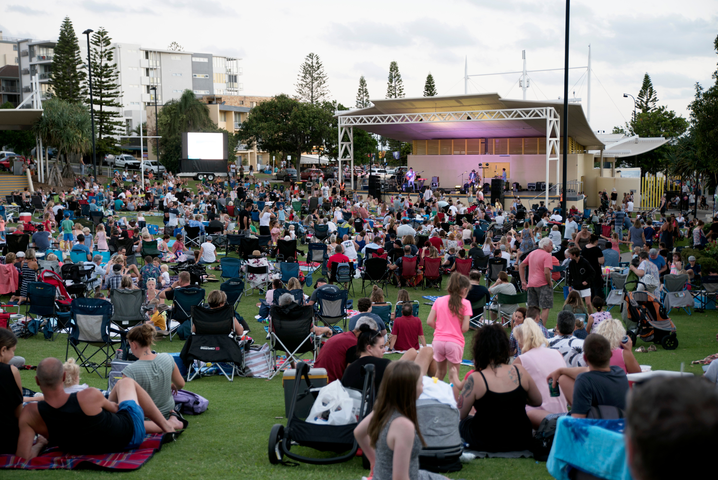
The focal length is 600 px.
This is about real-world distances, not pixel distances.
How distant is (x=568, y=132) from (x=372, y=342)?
30.2 meters

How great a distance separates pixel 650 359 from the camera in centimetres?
797

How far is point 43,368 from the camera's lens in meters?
3.87

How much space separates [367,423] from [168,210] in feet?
55.7

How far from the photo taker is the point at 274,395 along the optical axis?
20.5ft

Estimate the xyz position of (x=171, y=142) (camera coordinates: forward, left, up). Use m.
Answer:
(47.60, 14.81, 7.68)

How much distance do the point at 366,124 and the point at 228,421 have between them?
27972mm

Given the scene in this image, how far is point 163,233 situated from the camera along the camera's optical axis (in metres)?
17.9

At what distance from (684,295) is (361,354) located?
8.32 m

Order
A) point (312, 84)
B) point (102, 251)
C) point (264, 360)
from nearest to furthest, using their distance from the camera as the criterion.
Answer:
point (264, 360), point (102, 251), point (312, 84)

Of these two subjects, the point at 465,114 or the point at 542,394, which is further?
the point at 465,114

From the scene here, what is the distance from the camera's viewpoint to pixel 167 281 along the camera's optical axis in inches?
415

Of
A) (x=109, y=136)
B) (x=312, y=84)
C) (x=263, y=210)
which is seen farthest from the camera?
(x=312, y=84)

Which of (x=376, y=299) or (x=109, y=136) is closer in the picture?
(x=376, y=299)

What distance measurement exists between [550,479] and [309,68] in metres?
60.8

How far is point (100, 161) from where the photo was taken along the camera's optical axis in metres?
46.0

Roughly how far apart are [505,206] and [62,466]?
26461 mm

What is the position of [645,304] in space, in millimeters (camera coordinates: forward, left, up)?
(8677, -4124, -924)

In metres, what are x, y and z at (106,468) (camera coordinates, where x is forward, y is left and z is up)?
(3.93, 1.64, -1.49)

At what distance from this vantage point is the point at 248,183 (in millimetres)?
34626

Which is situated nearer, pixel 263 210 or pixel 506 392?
pixel 506 392

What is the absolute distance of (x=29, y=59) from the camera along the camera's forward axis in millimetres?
72442

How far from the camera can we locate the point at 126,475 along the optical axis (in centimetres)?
387
